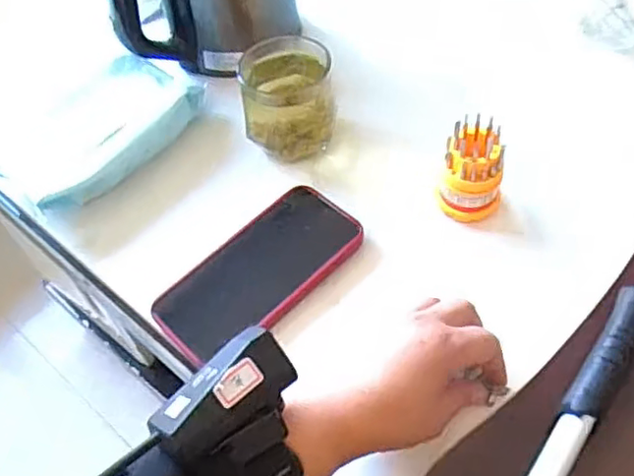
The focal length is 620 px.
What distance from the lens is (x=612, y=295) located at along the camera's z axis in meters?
0.429

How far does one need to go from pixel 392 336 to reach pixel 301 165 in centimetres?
19.1

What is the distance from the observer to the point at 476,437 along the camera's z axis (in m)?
0.387

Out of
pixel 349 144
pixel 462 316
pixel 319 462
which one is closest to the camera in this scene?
pixel 319 462

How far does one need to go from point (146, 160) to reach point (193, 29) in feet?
0.495

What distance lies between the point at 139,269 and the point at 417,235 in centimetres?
22.9

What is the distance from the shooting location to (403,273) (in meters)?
0.475

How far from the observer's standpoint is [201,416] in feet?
0.922

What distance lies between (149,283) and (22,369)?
64.1 centimetres

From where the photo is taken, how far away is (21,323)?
3.443 feet

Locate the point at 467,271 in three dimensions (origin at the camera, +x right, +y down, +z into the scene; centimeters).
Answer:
(11.6, 2.6, 47.6)

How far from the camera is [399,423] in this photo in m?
0.337

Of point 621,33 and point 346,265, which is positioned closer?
point 346,265

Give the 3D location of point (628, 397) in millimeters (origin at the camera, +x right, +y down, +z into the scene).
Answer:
(197, 101, 390)

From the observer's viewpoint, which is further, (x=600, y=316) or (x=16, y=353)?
(x=16, y=353)

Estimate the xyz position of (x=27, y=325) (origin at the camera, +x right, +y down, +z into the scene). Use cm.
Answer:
(-49.1, 14.7, 104.4)

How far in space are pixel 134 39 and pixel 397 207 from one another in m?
0.287

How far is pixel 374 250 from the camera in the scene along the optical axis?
0.488 m

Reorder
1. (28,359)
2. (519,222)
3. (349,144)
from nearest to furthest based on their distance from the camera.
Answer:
(519,222) < (349,144) < (28,359)

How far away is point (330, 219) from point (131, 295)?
0.553 ft

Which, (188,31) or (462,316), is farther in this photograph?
(188,31)

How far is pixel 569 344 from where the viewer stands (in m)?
0.411

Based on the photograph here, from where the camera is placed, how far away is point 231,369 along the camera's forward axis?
0.957 ft
